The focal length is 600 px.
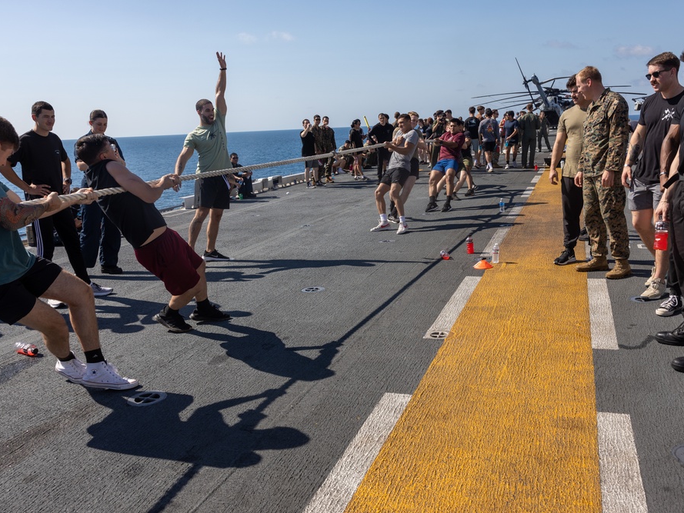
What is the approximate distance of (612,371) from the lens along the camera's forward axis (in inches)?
164

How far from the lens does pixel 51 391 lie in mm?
4405

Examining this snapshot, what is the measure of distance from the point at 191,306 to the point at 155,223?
59.6 inches

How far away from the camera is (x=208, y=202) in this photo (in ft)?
27.8

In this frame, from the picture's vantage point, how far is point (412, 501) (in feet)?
9.35

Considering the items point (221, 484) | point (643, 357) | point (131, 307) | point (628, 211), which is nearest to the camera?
point (221, 484)

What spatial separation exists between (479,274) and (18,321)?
16.0ft

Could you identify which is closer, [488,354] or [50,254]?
[488,354]

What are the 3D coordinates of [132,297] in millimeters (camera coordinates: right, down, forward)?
(-2390, 466, 6976)

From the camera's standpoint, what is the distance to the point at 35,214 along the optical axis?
3.78 m

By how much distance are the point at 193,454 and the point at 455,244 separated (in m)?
6.27

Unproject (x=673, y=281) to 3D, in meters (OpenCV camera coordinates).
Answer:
(2.91, 0.22, 5.23)

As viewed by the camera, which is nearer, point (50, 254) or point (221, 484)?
point (221, 484)

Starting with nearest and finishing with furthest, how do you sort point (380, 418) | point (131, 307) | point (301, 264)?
point (380, 418) < point (131, 307) < point (301, 264)

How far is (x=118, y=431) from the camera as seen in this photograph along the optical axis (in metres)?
3.75

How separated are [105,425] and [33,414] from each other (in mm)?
573

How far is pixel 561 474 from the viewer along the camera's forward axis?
2.99m

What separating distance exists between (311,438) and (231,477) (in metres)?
0.53

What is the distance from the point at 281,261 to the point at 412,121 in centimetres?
396

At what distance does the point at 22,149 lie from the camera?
6754 mm

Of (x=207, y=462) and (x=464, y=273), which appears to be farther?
(x=464, y=273)

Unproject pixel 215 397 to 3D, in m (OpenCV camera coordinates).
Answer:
(-0.87, 0.96, 4.16)

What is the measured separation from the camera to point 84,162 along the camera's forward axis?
5335mm
